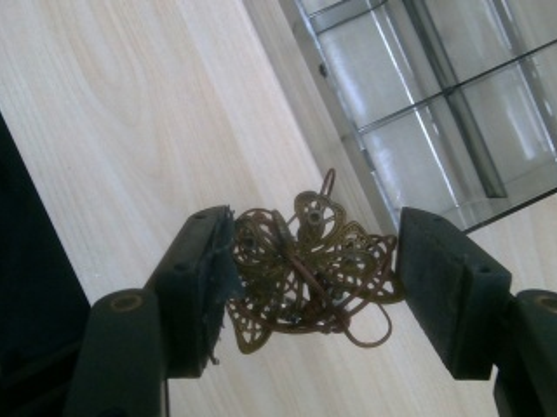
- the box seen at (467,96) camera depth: 21 cm.
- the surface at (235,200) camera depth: 21 cm.
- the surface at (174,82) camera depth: 20 cm.
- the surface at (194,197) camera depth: 21 cm.
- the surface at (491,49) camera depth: 21 cm.
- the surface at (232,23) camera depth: 20 cm.
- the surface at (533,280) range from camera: 21 cm.
